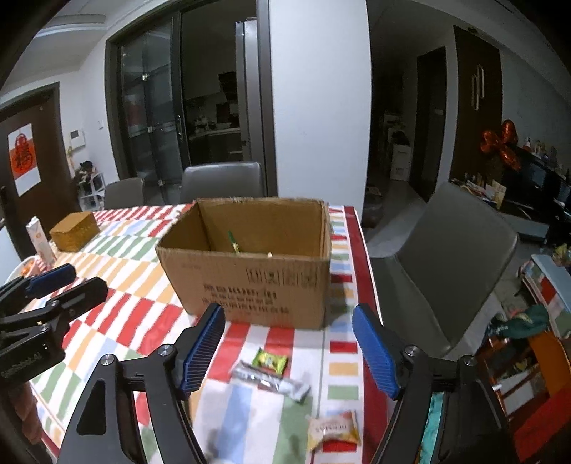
**Question:** What's the z-distance of the silver wrapper at pixel (271,380) from the camera, in mm? A rough figure will do. Just the number.
**Answer:** 242

**Question:** Estimate the camera's range to the surface at (317,321). Report lengths in mm. A rough figure will do. Just the number.
**Answer:** 301

**Question:** Can you measure the open cardboard box at pixel (250,278) to the yellow-orange packet at pixel (334,430), in mm? A rough figure will do. Just the number.
**Answer:** 206

**Question:** Not the pixel distance, the real one: how far is the small green snack at pixel (270,361) from the silver wrapper at pixel (271,380), in mm? A rough figure will do. Just the number.
**Answer:** 31

**Question:** how far away is the surface at (142,98) from the camera in this shot
Report lengths in mm. A rough figure will do. Just the number.
**Answer:** 1226

**Question:** Please tell me the depth of the small green snack at pixel (270,361) as seen from the camera. Report lengths in mm. A rough figure will do. Just the number.
**Answer:** 268

**Question:** Tell me how far into the scene the yellow-orange packet at pixel (334,430) sits, measured from the camera. Report lengths in mm. A rough figure will do. Just the number.
**Answer:** 172

**Question:** How far does the open cardboard box at pixel (250,278) lie from the point of view of this shot, in mm? A rough figure will do. Just the number.
**Answer:** 259

